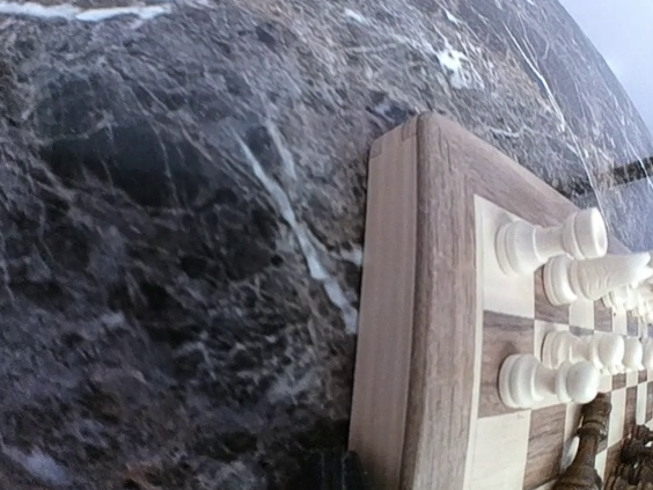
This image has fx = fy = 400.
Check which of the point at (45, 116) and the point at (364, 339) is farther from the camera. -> The point at (364, 339)
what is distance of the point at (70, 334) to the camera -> 3 inches
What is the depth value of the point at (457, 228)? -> 4 inches
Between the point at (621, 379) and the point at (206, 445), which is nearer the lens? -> The point at (206, 445)
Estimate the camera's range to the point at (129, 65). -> 3 inches
